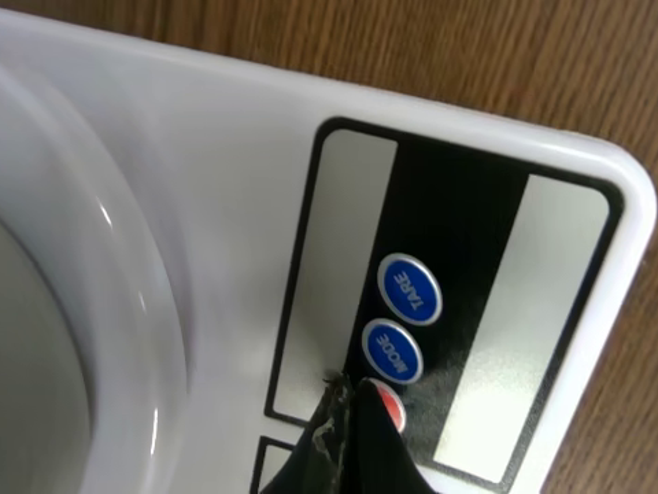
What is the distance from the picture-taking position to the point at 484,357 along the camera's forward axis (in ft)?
0.282

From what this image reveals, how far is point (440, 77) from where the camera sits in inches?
3.68

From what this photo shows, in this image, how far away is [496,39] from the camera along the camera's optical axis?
0.288 ft

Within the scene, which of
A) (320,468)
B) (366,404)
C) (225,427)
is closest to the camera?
(320,468)

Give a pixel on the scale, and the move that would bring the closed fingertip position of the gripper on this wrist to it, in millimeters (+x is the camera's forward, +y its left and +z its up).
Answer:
(566,179), offset (-21, -35, 46)

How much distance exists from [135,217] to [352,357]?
0.174 feet

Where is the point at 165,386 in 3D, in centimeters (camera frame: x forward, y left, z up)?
(9.6, 3.4, -2.9)

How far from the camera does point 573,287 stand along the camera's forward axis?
0.078 meters

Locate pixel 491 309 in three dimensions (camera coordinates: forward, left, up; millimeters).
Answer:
(83, -31, -12)

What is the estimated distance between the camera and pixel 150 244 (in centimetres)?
9.4

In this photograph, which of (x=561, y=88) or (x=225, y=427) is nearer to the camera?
(x=561, y=88)

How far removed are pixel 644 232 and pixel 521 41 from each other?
0.044 m

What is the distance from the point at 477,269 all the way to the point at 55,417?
90mm

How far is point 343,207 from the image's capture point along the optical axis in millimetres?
86

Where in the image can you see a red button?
(390, 409)

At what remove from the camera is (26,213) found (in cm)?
9.2

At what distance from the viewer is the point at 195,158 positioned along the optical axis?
9.4 cm

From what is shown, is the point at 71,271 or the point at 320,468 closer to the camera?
the point at 320,468

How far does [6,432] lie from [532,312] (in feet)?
0.382
